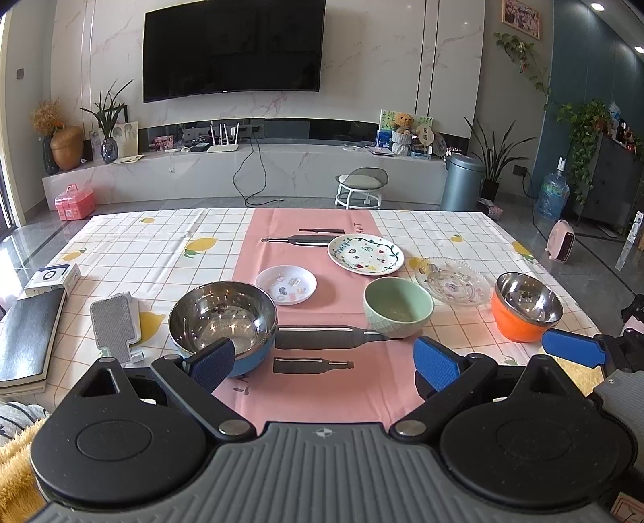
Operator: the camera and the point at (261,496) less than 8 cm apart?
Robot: yes
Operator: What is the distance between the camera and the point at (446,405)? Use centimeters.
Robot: 6.8
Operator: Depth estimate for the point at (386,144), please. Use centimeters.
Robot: 195.6
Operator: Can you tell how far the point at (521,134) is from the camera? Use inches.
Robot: 76.5
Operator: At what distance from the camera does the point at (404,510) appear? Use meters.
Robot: 0.036
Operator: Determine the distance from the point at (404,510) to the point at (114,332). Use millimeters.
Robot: 408
